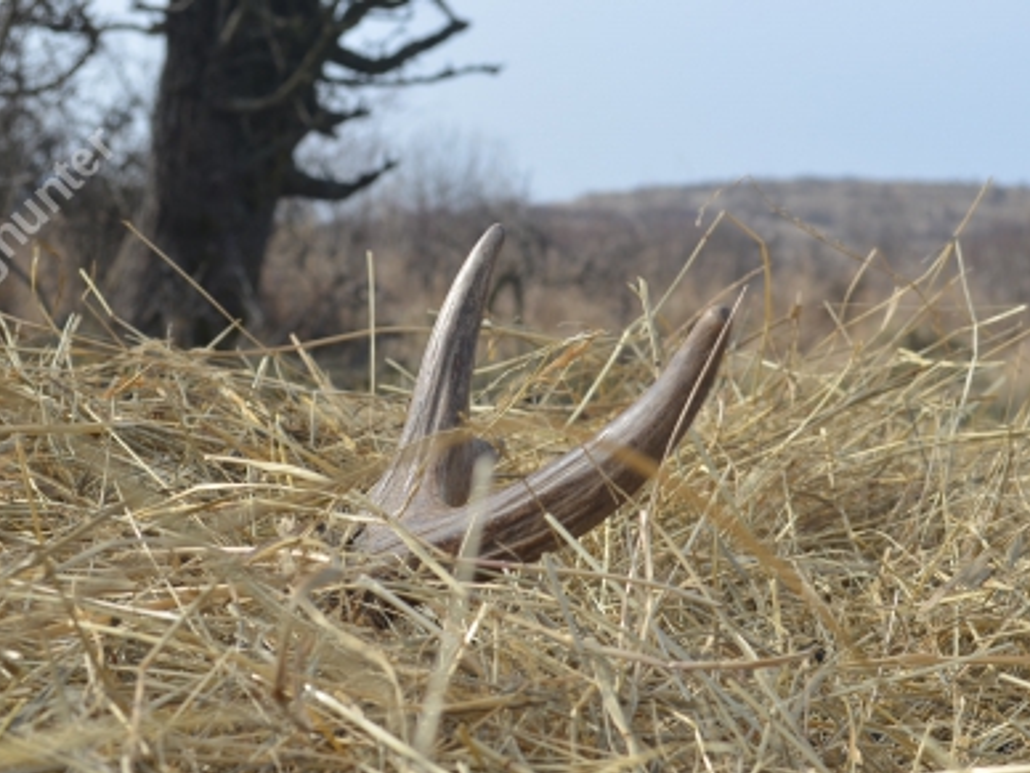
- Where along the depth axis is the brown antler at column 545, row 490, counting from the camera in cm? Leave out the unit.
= 80.5
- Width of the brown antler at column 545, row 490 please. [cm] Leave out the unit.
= 19.0
